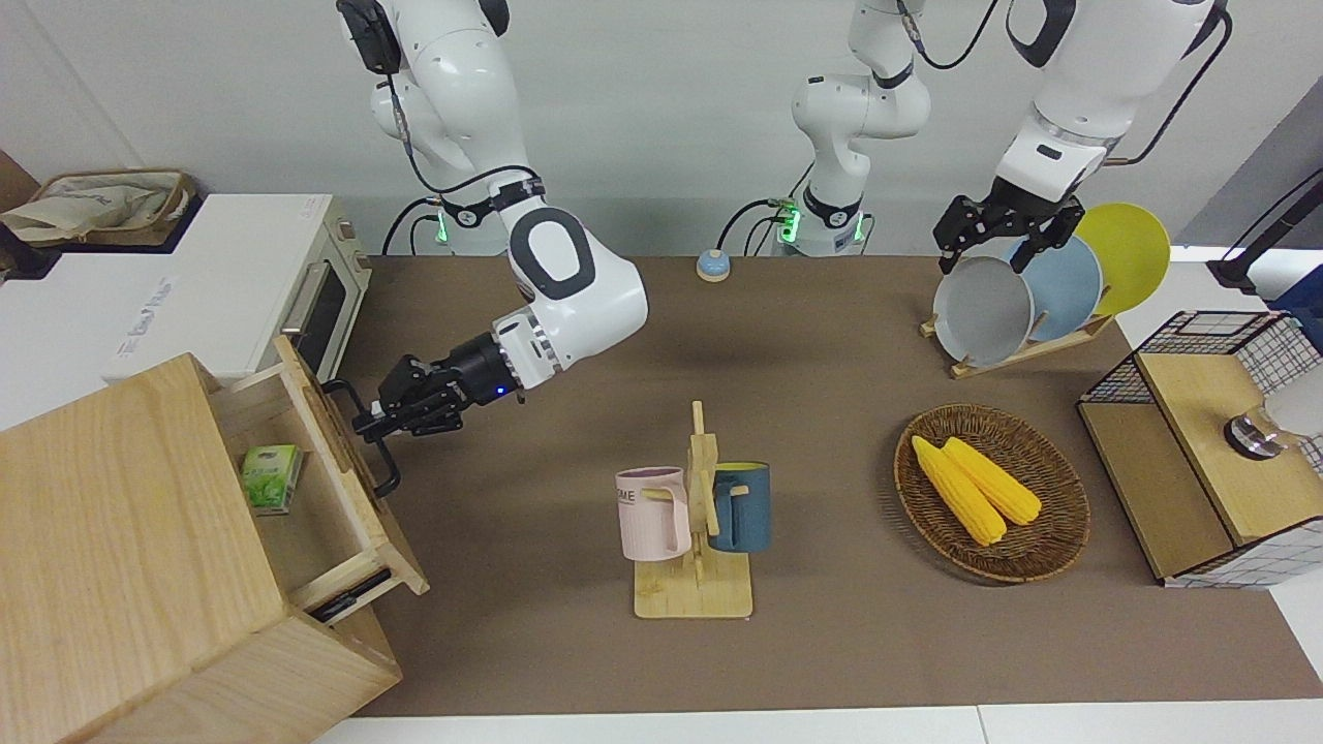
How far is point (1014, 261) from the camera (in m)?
0.787
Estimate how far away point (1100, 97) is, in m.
0.560
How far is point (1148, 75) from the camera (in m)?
0.536
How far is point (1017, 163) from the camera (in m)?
0.599
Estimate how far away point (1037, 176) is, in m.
0.591
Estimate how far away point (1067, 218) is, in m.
0.713
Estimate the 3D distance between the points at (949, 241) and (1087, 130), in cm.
17.4
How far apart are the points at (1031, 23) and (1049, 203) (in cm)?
17.4
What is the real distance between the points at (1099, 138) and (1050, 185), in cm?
6.0
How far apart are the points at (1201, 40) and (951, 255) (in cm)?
28.6
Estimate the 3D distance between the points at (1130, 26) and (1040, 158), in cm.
11.7
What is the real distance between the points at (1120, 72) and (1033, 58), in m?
0.090
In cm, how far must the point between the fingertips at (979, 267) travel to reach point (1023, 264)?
4.9
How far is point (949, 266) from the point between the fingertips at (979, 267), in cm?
5.3
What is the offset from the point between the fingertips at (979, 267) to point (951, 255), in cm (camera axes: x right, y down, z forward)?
-4.8, -0.9, -3.0
